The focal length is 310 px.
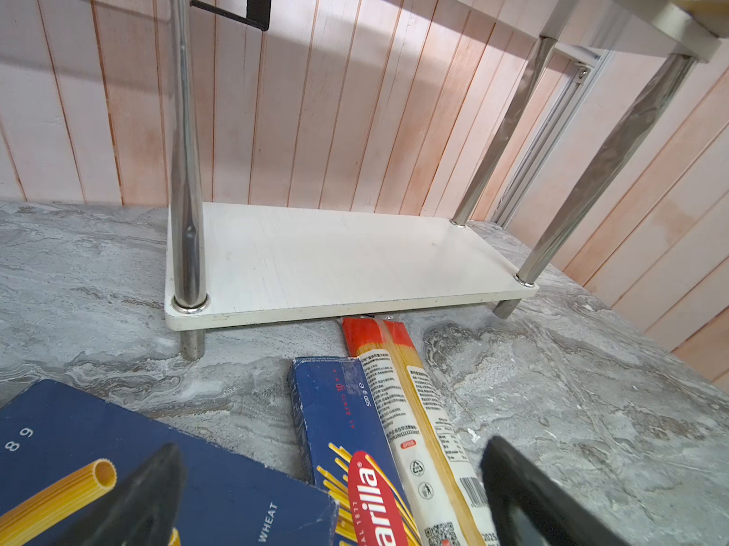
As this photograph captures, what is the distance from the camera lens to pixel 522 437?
0.345 meters

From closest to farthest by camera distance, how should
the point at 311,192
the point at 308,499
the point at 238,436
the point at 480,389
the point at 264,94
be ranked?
the point at 308,499 → the point at 238,436 → the point at 480,389 → the point at 264,94 → the point at 311,192

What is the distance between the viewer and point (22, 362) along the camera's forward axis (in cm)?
22.7

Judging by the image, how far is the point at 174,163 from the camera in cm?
18.9

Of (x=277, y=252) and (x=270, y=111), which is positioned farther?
(x=270, y=111)

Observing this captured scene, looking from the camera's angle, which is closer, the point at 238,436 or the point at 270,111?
the point at 238,436

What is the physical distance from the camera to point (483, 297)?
0.428 metres

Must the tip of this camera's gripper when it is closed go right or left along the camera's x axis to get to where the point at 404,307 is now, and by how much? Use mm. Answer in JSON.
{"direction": "right", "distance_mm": 55}

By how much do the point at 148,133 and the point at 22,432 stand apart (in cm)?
42.4

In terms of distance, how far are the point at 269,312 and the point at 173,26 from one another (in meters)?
0.200

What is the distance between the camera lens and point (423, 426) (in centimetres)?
27.6

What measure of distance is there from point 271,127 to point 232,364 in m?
0.390

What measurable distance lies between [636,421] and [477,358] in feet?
0.699

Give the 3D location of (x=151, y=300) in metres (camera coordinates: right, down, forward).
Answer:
(-0.240, 0.028, 0.319)

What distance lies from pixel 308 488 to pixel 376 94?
58.7 centimetres

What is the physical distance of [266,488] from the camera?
16.4 cm

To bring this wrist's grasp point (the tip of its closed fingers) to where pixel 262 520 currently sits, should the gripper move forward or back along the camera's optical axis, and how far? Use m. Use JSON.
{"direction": "forward", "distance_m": 0.061}

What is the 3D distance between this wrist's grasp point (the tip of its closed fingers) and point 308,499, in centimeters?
10.2

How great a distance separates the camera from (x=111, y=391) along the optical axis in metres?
0.236

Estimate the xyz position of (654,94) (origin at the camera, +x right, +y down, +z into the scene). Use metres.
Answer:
(0.299, -0.174, 0.361)

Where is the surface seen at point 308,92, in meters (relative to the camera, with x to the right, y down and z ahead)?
(-0.098, -0.283, 0.516)

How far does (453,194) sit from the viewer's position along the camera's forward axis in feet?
2.692

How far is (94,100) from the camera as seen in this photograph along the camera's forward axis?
0.384 m

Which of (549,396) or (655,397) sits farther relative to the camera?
(655,397)

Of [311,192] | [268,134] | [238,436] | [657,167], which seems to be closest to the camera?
[238,436]

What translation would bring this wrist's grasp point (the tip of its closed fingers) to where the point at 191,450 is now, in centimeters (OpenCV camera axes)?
(-9.0, 4.3, 7.3)

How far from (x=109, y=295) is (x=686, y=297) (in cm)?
95.4
